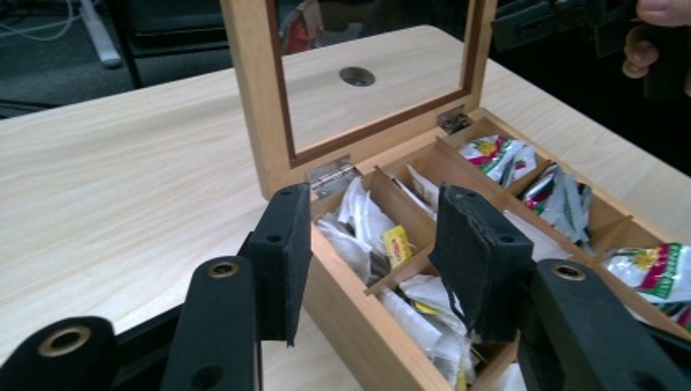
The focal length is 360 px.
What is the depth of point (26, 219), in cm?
26.8
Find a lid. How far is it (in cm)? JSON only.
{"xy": [341, 100], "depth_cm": 23.9}
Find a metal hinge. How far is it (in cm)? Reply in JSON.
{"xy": [330, 178], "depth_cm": 24.2}
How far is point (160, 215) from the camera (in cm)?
28.8
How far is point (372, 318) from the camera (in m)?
0.182
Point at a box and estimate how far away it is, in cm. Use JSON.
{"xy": [396, 92], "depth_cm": 26.9}
